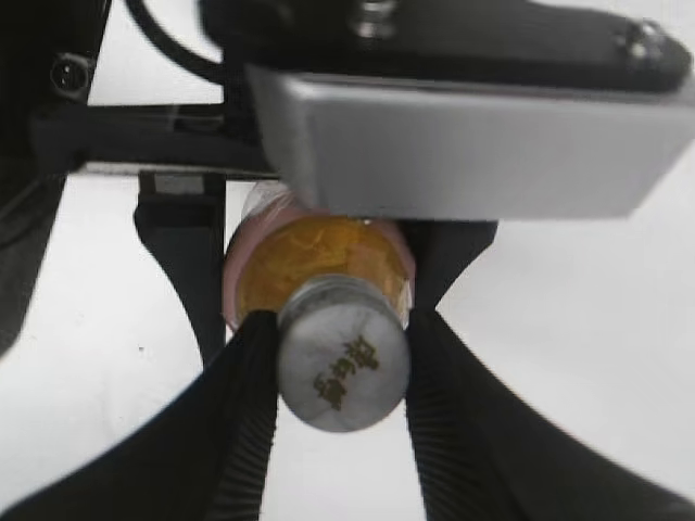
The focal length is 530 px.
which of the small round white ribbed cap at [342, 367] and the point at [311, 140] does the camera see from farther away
the small round white ribbed cap at [342, 367]

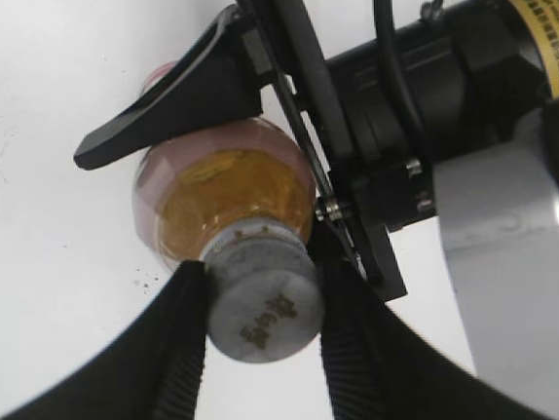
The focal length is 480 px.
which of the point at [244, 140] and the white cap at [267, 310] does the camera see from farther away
the point at [244, 140]

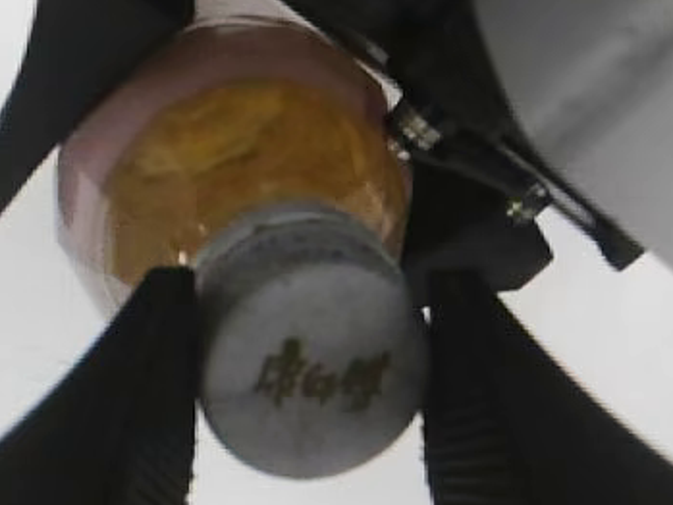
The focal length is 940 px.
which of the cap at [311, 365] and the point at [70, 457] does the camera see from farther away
the cap at [311, 365]

